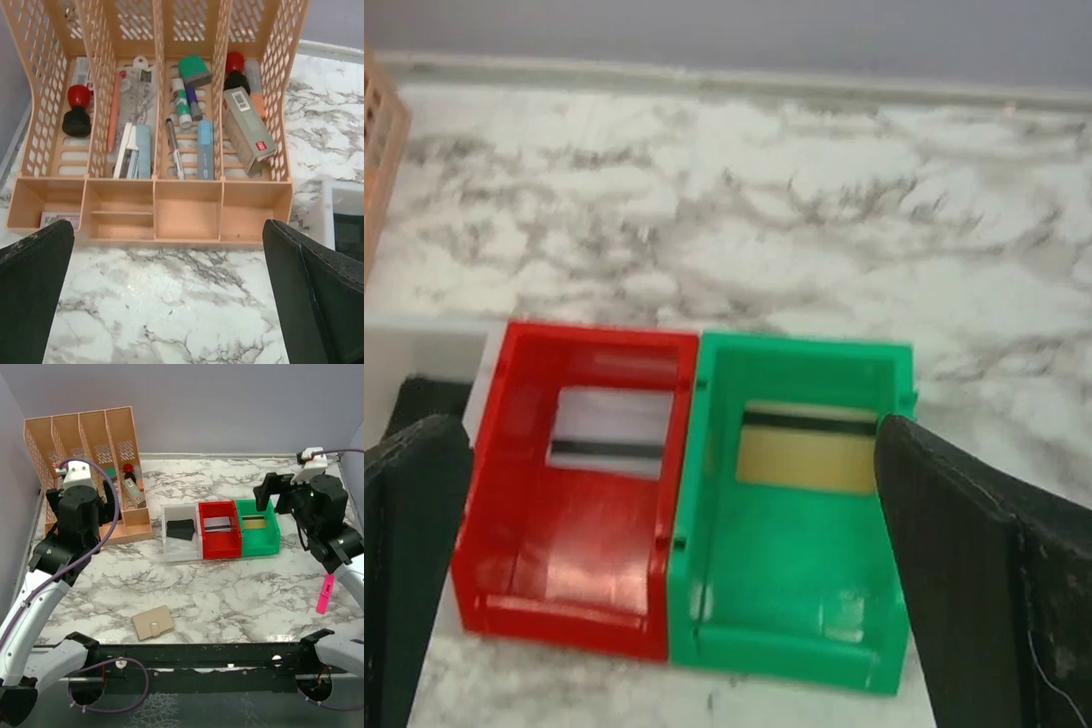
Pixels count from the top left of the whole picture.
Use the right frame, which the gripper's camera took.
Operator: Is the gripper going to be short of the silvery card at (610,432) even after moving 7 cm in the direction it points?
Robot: yep
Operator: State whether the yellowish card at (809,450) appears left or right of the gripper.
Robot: Going by the photo, right.
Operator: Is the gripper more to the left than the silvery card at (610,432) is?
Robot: nope
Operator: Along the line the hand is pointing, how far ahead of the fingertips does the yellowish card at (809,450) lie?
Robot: 6.1 in along the approach axis.
